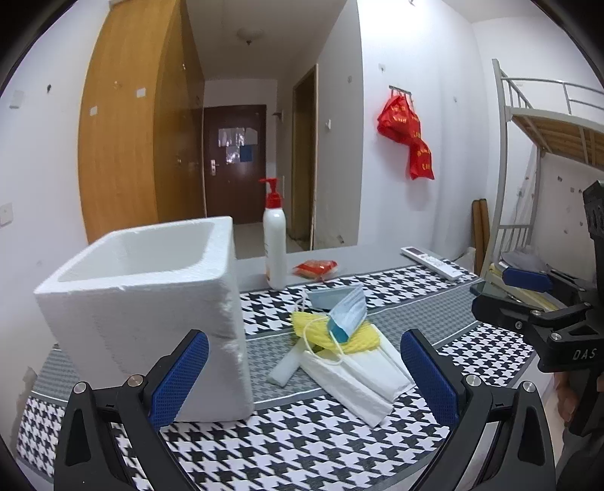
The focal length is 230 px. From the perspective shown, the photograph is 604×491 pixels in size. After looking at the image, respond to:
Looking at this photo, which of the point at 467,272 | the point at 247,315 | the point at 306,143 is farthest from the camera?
the point at 306,143

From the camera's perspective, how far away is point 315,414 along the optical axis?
19.8 centimetres

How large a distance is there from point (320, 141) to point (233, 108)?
2.233 metres

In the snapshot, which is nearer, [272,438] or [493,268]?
[272,438]

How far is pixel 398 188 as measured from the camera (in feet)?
4.830

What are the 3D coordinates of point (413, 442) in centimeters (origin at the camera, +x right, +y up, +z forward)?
(10.6, -17.2, 15.5)

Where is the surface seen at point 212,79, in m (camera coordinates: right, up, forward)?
(-1.476, 2.968, 2.681)

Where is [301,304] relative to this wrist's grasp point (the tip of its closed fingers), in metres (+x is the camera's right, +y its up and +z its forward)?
(-0.004, -0.036, 0.254)

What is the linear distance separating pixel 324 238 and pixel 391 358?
1.874 metres

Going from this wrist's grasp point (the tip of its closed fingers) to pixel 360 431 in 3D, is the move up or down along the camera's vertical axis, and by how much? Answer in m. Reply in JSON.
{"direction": "down", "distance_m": 0.128}

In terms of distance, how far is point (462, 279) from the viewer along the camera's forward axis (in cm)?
46.0

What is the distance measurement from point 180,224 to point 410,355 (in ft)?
0.876

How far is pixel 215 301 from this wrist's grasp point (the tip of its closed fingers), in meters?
0.054

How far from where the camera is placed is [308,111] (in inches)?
93.46

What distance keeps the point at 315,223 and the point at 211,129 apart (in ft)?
8.178

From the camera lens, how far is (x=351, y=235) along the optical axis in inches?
63.26

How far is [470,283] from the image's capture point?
44.3 centimetres

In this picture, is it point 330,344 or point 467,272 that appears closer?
point 330,344

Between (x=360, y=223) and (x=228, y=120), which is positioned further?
(x=228, y=120)

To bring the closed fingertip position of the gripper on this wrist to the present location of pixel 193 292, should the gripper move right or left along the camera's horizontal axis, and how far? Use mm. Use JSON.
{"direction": "left", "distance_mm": 64}

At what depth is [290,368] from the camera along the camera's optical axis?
24.8 centimetres

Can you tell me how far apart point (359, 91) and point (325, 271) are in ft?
4.501

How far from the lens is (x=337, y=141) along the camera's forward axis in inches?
62.37

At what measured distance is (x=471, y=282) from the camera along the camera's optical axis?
44.6 centimetres

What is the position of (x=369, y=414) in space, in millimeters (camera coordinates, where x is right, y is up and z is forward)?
(64, -149, 186)

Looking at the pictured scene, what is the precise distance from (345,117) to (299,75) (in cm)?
144.1

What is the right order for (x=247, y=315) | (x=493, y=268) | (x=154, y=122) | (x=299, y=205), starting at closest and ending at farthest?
(x=247, y=315)
(x=154, y=122)
(x=493, y=268)
(x=299, y=205)
